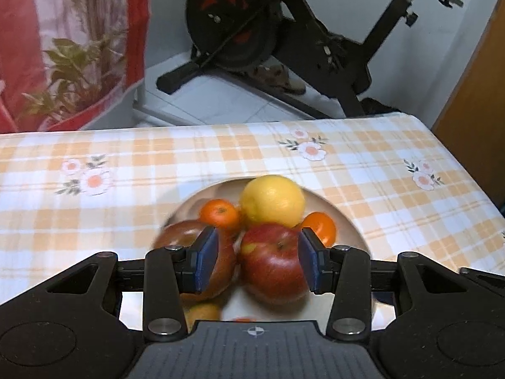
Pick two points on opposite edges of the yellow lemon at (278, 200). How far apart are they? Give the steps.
Physical size ≈ 5.8 cm
Edge pixels: (240, 199), (305, 201)
Apparent size = √((305 - 240)² + (201 - 199)²) = 65 px
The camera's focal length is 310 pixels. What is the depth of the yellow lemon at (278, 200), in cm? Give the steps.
Depth = focal length · physical size / apparent size = 310 · 5.8 / 65 = 27.7 cm
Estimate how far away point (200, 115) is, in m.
1.21
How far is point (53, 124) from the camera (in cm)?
64.9
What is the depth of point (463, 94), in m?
0.64
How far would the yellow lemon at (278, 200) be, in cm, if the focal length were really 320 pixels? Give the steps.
Depth = focal length · physical size / apparent size = 320 · 5.8 / 65 = 28.6 cm
